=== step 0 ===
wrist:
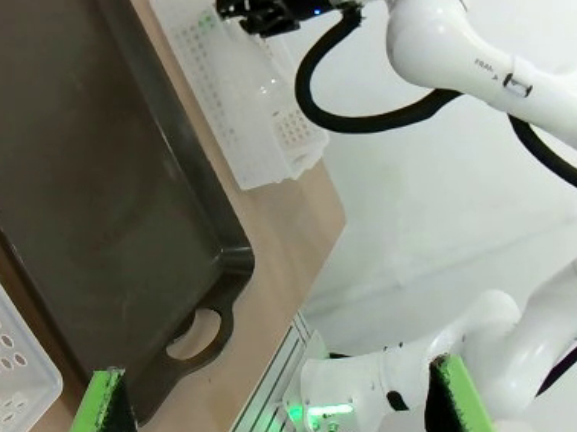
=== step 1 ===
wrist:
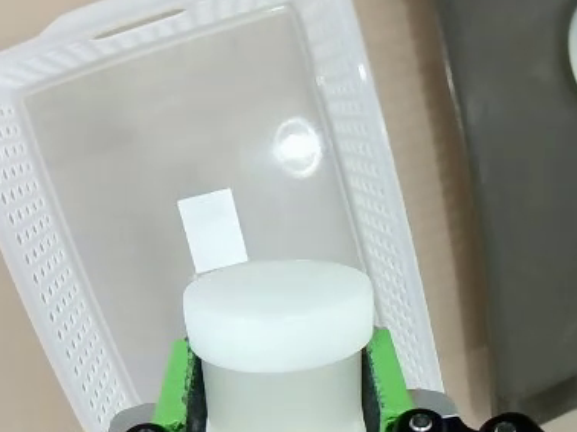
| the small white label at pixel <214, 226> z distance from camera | 14 inches |
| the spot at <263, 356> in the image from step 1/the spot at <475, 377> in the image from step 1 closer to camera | the spot at <263, 356> in the image from step 1 |
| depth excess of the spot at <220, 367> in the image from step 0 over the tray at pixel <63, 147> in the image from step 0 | 4 inches |
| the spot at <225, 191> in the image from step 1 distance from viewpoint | 14 inches |
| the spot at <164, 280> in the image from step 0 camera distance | 19 inches |
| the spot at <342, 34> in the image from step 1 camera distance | 11 inches |
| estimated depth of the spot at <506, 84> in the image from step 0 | 21 inches |
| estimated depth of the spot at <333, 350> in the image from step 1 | 5 inches |
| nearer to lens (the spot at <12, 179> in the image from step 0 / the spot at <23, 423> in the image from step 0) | the spot at <23, 423> in the image from step 0 |
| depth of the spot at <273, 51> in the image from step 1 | 13 inches |
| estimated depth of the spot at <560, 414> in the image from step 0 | 62 inches |
